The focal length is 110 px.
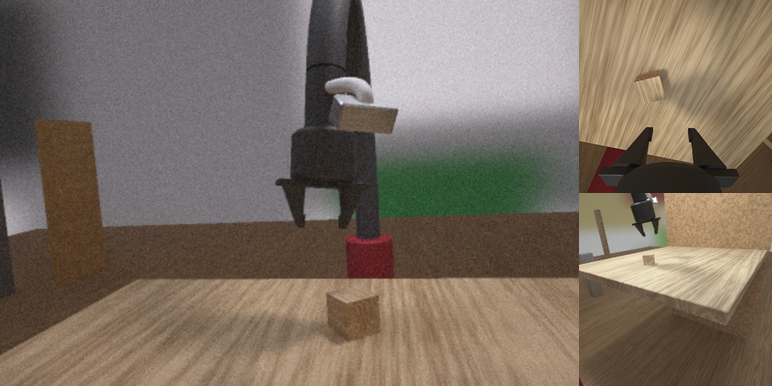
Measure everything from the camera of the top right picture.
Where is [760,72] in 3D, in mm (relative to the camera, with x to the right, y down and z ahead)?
(178, -50, 245)

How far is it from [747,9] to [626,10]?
0.19 m

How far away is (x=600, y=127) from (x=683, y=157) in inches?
8.98

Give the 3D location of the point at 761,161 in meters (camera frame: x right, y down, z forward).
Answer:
(1.162, 0.879, 1.572)

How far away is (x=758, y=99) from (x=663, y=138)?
248 mm

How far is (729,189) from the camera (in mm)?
1779

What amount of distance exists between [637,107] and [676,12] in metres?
0.18

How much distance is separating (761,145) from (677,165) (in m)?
1.79

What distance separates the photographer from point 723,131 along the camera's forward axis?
0.30 metres

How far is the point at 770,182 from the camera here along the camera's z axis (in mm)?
1892

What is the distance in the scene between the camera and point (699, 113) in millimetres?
266

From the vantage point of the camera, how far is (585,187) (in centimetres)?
124.3

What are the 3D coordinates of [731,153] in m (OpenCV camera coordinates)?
(0.169, 0.171, 0.350)

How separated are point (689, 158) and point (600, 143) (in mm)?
236

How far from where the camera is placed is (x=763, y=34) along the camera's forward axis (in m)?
0.21

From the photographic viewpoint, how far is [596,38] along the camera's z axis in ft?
0.57

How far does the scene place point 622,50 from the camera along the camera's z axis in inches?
7.30

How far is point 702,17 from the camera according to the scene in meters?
0.18

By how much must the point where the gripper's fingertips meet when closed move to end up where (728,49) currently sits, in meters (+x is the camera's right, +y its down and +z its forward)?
(0.104, -0.124, 0.085)
